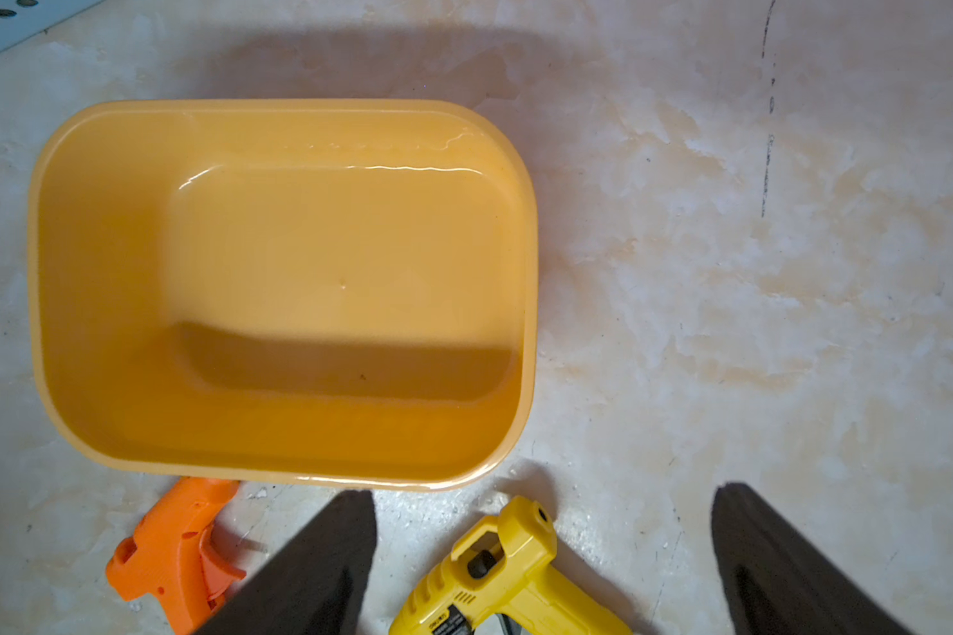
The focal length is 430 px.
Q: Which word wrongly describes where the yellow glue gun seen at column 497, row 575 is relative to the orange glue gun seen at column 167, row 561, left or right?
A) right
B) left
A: B) left
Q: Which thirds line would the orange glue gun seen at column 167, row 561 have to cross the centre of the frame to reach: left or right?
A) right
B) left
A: A) right
